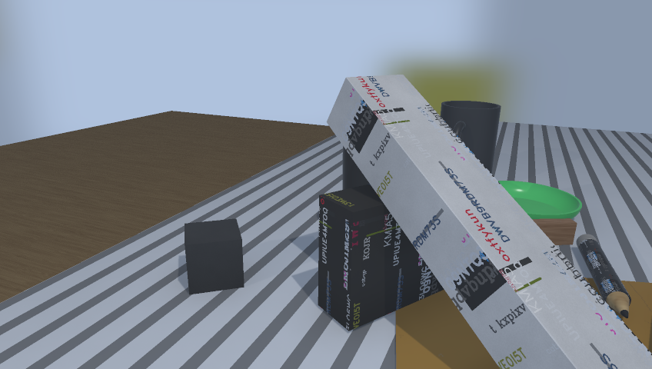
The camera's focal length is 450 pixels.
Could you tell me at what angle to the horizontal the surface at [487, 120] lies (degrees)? Approximately 90 degrees.
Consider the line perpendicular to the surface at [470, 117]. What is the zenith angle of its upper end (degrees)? Approximately 90 degrees.
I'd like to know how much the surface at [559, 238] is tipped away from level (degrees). Approximately 90 degrees.
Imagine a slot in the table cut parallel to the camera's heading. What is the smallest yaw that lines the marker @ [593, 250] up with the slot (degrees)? Approximately 17 degrees.
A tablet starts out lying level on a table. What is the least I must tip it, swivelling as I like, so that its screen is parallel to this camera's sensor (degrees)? Approximately 72 degrees.
